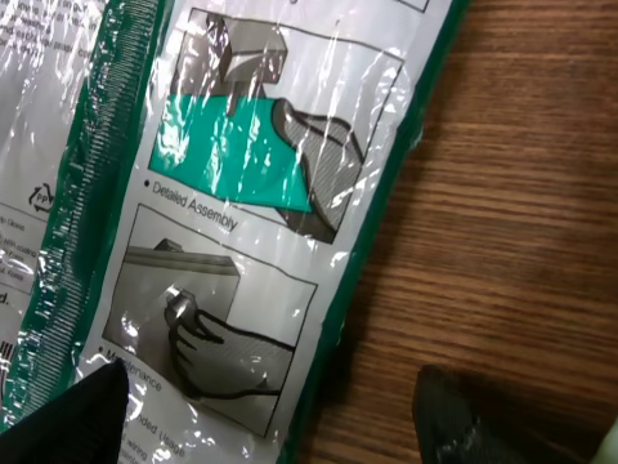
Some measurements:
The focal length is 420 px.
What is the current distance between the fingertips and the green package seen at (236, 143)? roughly 55 mm
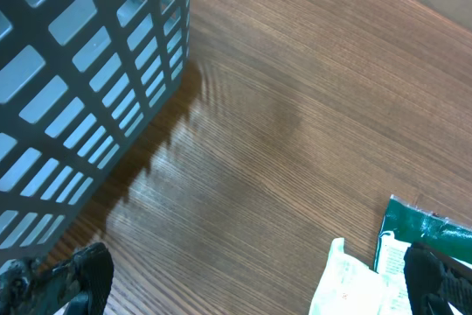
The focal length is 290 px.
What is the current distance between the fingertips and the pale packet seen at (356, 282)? roughly 240 mm
